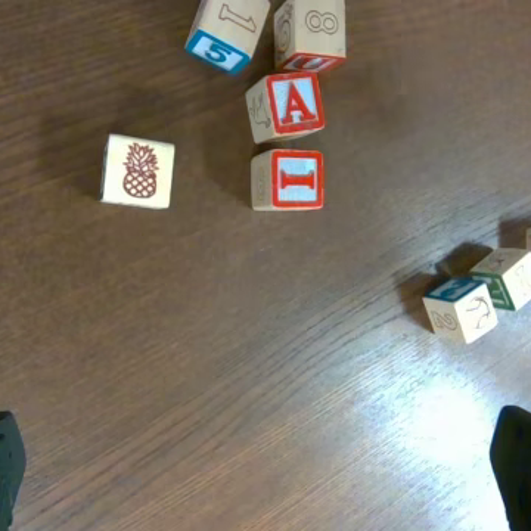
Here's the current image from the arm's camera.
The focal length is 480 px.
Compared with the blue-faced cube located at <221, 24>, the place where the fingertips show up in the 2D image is lower.
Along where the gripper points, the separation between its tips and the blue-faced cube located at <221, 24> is 19.0 centimetres.
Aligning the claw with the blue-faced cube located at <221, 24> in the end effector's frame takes 1.9 centimetres to the left and 7.6 centimetres up.
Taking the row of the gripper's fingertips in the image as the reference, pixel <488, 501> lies below it.
